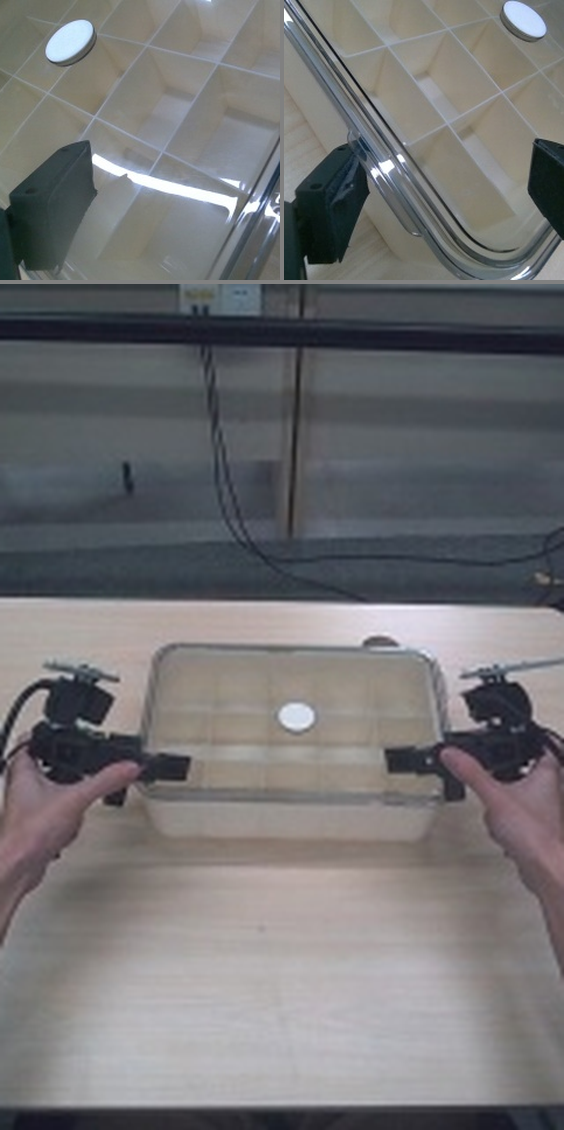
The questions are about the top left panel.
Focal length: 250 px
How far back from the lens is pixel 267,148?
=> Approximately 15.7 cm.
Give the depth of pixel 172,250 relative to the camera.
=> 15.7 cm, roughly.
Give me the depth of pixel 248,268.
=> It's about 7.3 cm away.
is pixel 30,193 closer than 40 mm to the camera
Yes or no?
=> no
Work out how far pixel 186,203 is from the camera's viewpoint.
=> The camera is 16.4 cm from pixel 186,203.
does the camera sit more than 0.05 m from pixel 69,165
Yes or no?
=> yes
